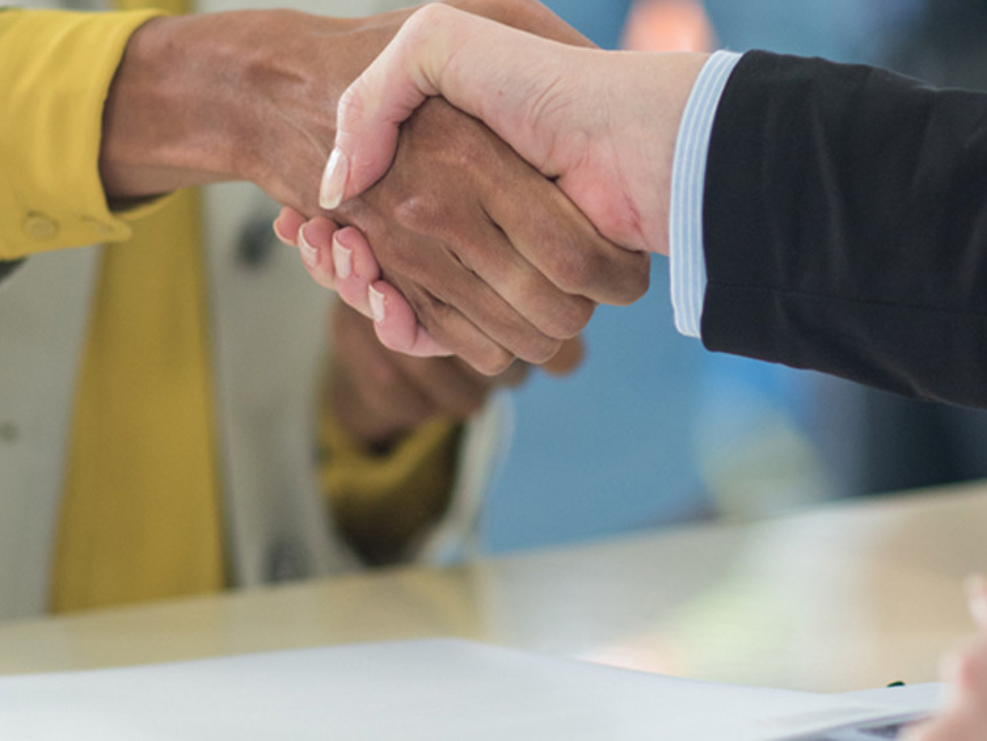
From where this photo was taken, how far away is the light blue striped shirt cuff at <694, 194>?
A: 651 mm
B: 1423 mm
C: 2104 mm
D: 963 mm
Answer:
A: 651 mm
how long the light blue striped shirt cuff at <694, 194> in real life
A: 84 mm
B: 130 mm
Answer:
A: 84 mm
